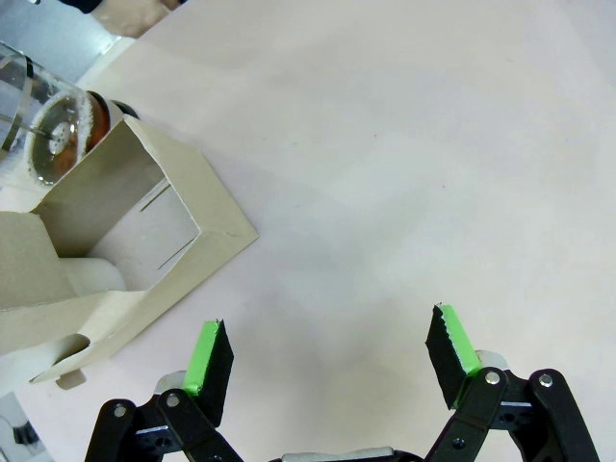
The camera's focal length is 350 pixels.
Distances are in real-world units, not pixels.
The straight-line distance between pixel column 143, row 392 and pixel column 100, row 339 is 10.0 cm.
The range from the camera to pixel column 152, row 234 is 25.8 cm.
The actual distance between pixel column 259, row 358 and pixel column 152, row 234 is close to 12.7 cm.
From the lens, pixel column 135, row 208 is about 26.2 cm away.
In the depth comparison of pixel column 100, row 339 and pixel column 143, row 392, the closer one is pixel column 100, row 339.
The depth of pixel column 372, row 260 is 23.3 cm.
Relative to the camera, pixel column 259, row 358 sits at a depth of 24.1 cm.
